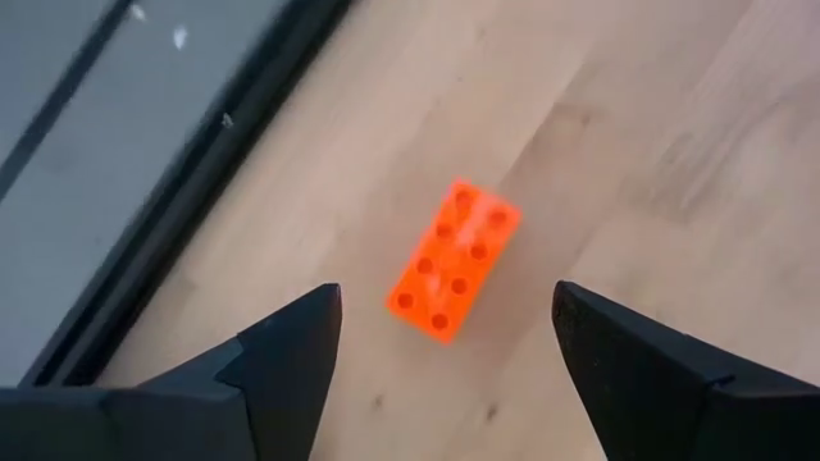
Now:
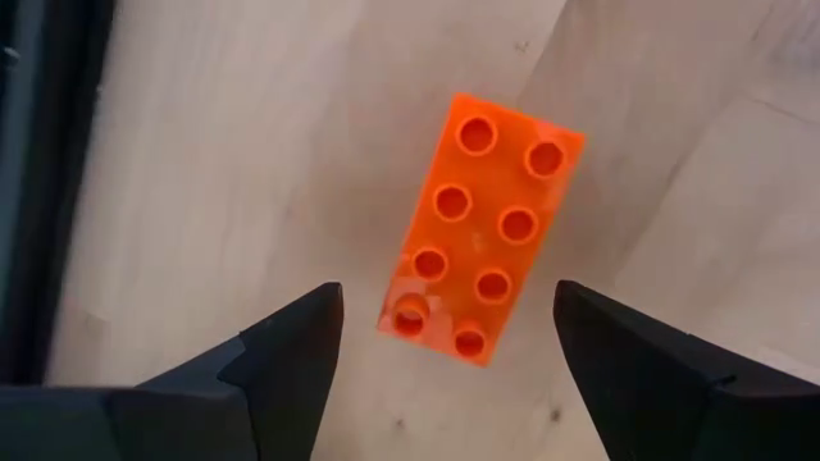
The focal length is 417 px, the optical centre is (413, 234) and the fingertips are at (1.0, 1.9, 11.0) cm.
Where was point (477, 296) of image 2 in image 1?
[449, 290]
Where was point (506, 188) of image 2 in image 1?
[475, 231]
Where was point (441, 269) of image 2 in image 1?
[431, 270]
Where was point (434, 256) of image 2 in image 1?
[429, 262]
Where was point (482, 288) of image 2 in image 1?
[453, 286]
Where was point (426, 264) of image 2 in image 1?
[423, 265]
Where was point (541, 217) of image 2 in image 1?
[492, 249]
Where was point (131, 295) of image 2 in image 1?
[222, 269]
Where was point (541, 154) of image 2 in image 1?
[496, 217]
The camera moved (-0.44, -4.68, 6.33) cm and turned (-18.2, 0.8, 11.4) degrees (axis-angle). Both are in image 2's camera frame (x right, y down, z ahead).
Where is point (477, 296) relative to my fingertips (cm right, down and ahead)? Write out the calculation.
In image 1: (449, 290)
Lens distortion: small
With the camera's turn undone = (449, 290) rotated by (18.2, -0.8, -11.4) degrees = (441, 149)
Shift in y = 149 − 296 = -147 px
Pixels from centre = 149 − 234 = -85 px
Depth = (focal length × move down − pixels from centre × move ahead) ÷ shift = (417 × (-4.68) − (-85) × 6.33) ÷ (-147) = (-1951.56 − (-538.05)) ÷ (-147) = -1413.51 ÷ (-147) = 9.6 cm
Right of the camera = (x − centre x) × depth ÷ focal length = (477 − 413) × 9.6 ÷ 417 = 1.5 cm
Down from the camera = (y − centre y) × depth ÷ focal length = (296 − 234) × 9.6 ÷ 417 = 1.4 cm
Offset = (right, down, depth) − fingertips = (1.5, 1.4, 9.6) − (1.0, 1.9, 11.0) = (0.5, -0.5, -1.4) cm
Between the fingers? yes
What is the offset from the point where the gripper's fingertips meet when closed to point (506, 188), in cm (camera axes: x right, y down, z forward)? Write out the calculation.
In image 1: (475, 231)
Lens distortion: small
With the camera's turn undone = (475, 231) rotated by (18.2, -0.8, -11.4) degrees = (457, 82)
Shift in y = 82 − 188 = -106 px
Pixels from centre = 82 − 234 = -152 px
Depth = (focal length × move down − pixels from centre × move ahead) ÷ shift = (417 × (-4.68) − (-152) × 6.33) ÷ (-106) = (-1951.56 − (-962.16)) ÷ (-106) = -989.4 ÷ (-106) = 9.3 cm
Right of the camera = (x − centre x) × depth ÷ focal length = (506 − 413) × 9.3 ÷ 417 = 2.1 cm
Down from the camera = (y − centre y) × depth ÷ focal length = (188 − 234) × 9.3 ÷ 417 = -1.0 cm
Offset = (right, down, depth) − fingertips = (2.1, -1.0, 9.3) − (1.0, 1.9, 11.0) = (1.1, -2.9, -1.7) cm
Between the fingers? no
